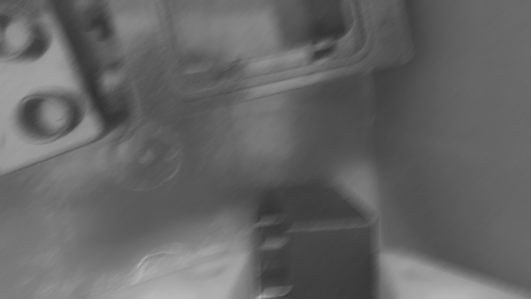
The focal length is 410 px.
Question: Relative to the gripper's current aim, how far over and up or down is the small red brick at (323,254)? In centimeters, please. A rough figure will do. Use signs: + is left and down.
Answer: 0, -1

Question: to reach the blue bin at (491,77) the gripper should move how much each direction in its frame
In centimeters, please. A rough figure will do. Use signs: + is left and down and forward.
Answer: -3, -5, 0

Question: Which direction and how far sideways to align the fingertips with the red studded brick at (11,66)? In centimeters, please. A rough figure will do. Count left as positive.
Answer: 6

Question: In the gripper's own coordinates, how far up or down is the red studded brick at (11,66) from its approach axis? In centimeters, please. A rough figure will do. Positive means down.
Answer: -5

